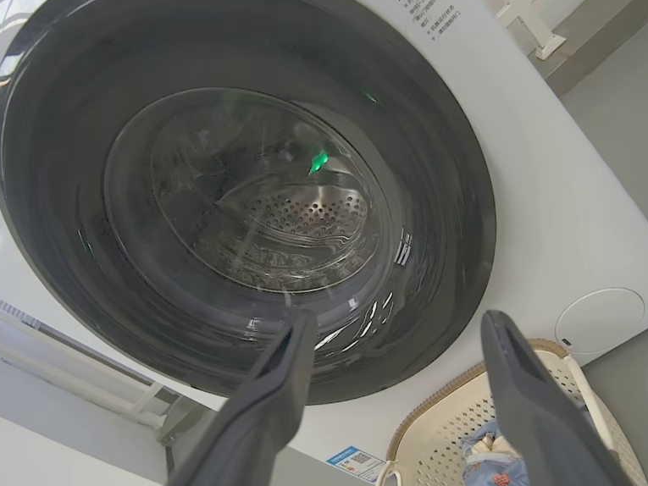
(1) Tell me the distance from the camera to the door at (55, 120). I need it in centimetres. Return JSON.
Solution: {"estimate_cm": 37.8}
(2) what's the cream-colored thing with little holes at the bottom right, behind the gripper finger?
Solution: a laundry basket
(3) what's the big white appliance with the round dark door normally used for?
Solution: washing clothes
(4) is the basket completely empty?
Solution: no, there's some bluish fabric in it.
